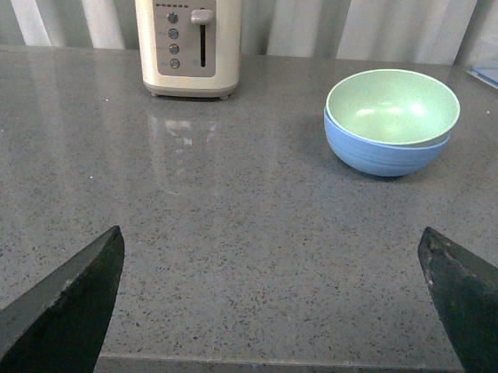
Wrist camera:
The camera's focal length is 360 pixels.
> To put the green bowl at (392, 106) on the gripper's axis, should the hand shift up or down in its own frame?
down
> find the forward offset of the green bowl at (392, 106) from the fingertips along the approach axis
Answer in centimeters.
around 33 cm
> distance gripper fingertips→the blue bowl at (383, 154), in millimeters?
around 282 mm
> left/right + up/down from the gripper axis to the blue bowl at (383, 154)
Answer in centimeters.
right by 14 cm, then down by 9 cm
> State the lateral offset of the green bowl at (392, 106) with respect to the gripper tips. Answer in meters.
right by 0.19 m
